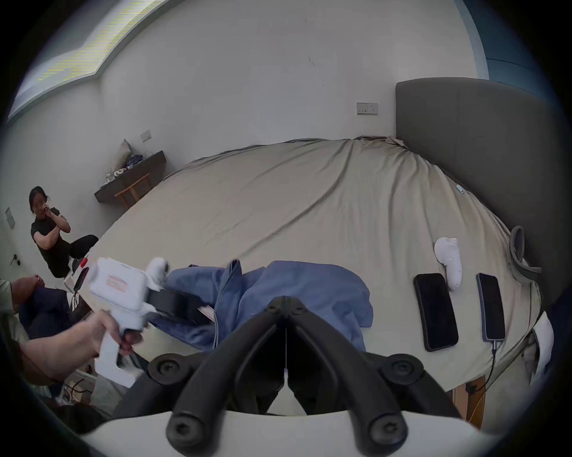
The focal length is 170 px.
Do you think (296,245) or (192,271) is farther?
(296,245)

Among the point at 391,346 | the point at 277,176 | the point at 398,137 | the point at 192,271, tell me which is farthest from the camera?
the point at 398,137

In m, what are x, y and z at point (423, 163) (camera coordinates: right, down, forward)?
(0.736, -0.353, 0.670)

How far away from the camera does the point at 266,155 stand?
1.028 metres

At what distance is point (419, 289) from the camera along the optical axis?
0.775ft

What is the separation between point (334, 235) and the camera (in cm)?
38.8

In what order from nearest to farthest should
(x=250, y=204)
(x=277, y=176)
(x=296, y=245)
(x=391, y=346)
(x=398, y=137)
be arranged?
1. (x=391, y=346)
2. (x=296, y=245)
3. (x=250, y=204)
4. (x=277, y=176)
5. (x=398, y=137)

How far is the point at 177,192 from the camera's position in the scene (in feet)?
2.716

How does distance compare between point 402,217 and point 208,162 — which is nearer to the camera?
point 402,217

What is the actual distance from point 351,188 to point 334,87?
1.016m

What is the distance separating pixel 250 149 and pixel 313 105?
2.026ft

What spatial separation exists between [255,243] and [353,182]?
16.45 inches

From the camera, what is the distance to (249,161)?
0.978 metres

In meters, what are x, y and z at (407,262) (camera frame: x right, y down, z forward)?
(0.255, 0.070, 0.292)

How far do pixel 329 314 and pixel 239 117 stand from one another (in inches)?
59.26

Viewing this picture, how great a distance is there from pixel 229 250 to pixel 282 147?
995 millimetres

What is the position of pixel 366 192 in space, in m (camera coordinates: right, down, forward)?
(0.267, -0.122, 0.513)

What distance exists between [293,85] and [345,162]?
838 mm

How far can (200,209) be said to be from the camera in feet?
1.963

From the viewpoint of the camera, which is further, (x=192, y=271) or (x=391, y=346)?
(x=192, y=271)

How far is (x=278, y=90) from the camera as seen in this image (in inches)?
39.99

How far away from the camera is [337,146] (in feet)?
3.251

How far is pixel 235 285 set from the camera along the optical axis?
9.78 inches
